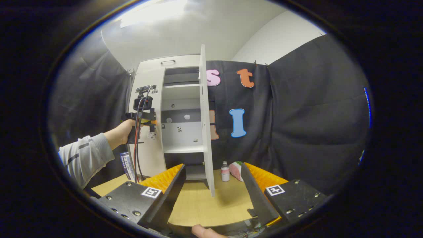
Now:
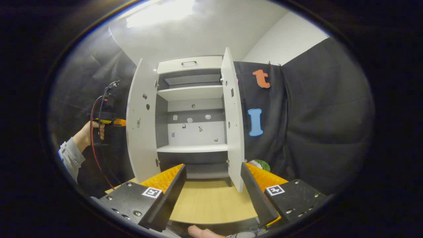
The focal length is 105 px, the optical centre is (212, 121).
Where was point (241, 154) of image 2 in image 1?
[210, 155]
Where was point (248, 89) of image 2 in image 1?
[230, 89]
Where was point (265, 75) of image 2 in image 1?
[250, 74]
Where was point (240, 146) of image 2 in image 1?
[208, 147]
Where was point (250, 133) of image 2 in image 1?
[232, 134]
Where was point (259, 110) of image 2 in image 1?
[241, 110]
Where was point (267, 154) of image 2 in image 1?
[251, 156]
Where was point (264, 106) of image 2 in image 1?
[247, 106]
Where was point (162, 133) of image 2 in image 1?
hidden
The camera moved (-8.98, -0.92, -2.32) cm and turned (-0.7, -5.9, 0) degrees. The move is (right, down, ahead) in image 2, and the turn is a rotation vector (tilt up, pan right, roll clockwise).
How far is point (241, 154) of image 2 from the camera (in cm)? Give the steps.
Same point in image 1: (210, 155)
Lens distortion: too large to triangulate
Depth ~ 39.3 cm
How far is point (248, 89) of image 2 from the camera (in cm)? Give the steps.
Same point in image 1: (230, 89)
Lens distortion: too large to triangulate
Depth ~ 104.5 cm
